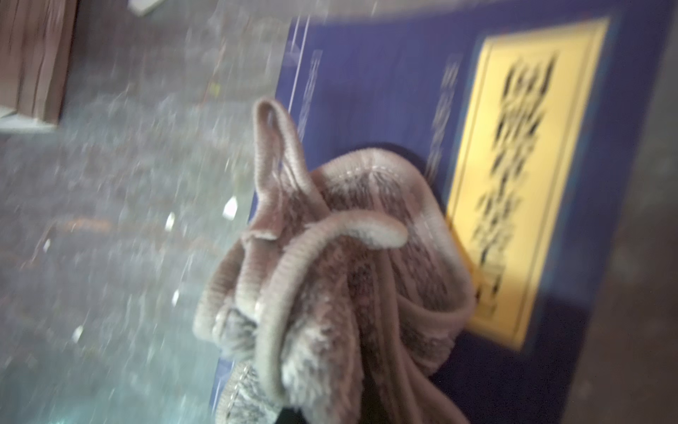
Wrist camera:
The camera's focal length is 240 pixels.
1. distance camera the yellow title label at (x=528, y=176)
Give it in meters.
About 0.073 meters.
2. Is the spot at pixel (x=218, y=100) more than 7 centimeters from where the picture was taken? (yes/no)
Yes.
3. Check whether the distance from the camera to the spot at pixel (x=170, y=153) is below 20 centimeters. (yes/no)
Yes.
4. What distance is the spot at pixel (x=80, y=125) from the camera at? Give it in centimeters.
Somewhere near 19.8 centimeters.
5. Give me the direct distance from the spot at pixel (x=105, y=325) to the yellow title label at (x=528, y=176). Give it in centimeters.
25.4 centimeters or so.
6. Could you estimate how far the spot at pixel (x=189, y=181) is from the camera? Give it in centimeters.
Around 15.0 centimeters.
